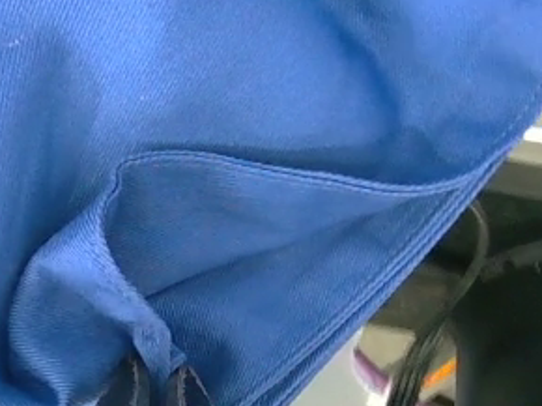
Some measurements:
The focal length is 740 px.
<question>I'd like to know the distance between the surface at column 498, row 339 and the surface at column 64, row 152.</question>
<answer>4.3in</answer>
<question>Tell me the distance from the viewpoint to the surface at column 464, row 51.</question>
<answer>5.6in</answer>
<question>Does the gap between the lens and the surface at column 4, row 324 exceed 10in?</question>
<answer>no</answer>
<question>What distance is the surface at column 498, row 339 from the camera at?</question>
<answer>7.0in</answer>
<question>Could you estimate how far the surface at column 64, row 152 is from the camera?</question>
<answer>5.2in</answer>
